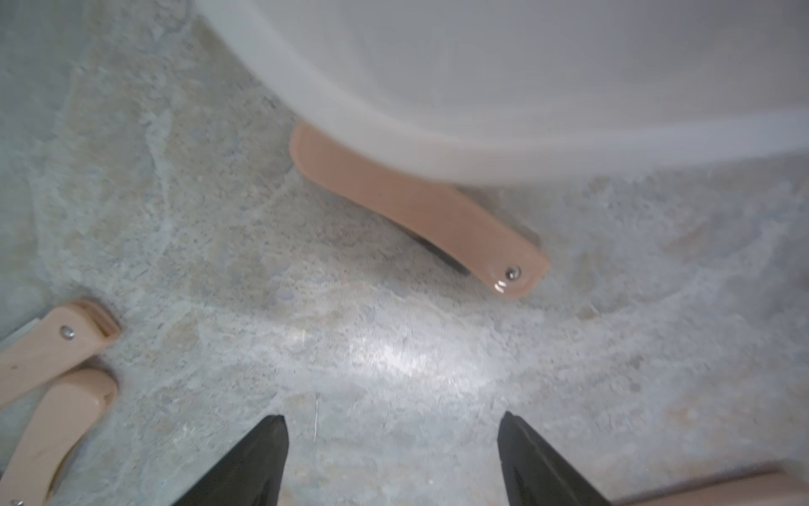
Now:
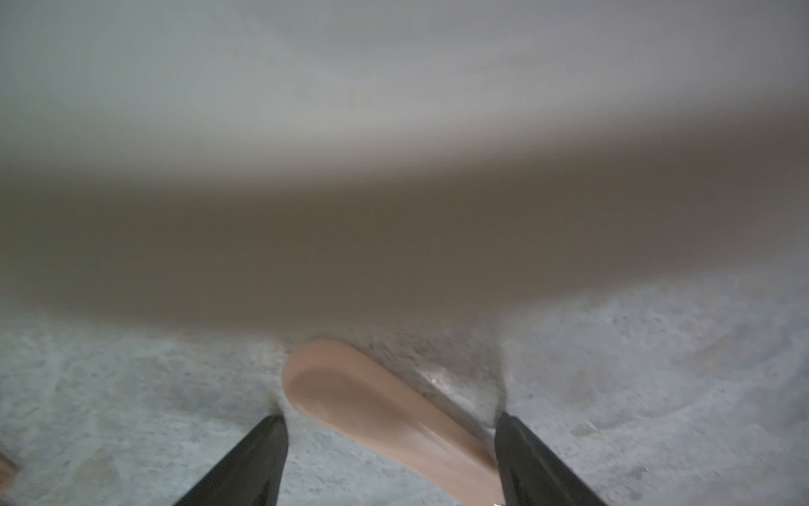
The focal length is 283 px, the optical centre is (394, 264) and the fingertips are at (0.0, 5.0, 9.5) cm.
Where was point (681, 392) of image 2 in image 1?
[669, 278]
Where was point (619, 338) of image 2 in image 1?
[614, 222]
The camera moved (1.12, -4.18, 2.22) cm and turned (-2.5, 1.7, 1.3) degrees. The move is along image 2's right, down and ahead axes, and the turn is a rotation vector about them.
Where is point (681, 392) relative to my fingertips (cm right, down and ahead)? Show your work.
In image 1: (669, 278)
Lens distortion: small
With the camera's turn undone = (669, 278) rotated by (2.5, -1.7, -1.3) degrees = (653, 259)
Disparity in y = 259 − 392 = -133 px
Pixels from centre = 259 − 264 = -5 px
Depth = (focal length × move down − pixels from centre × move ahead) / disparity = (283 × (-4.18) − (-5) × 2.22) / (-133) = (-1182.94 − (-11.1)) / (-133) = -1171.84 / (-133) = 8.8 cm
Right of the camera ≈ 9.0 cm
Down from the camera ≈ 3.7 cm
Offset = (right, down, depth) − fingertips = (9.0, 3.7, 8.8) − (0.0, 5.0, 9.5) = (9.0, -1.3, -0.7) cm
Between the fingers? no
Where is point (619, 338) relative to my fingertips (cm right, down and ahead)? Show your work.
In image 1: (614, 222)
Lens distortion: small
With the camera's turn undone = (614, 222) rotated by (2.5, -1.7, -1.3) degrees = (601, 206)
Disparity in y = 206 − 338 = -132 px
Pixels from centre = 206 − 264 = -58 px
Depth = (focal length × move down − pixels from centre × move ahead) / disparity = (283 × (-4.18) − (-58) × 2.22) / (-132) = (-1182.94 − (-128.76)) / (-132) = -1054.18 / (-132) = 8.0 cm
Right of the camera ≈ 6.4 cm
Down from the camera ≈ 1.9 cm
Offset = (right, down, depth) − fingertips = (6.4, 1.9, 8.0) − (0.0, 5.0, 9.5) = (6.4, -3.1, -1.5) cm
Between the fingers? no
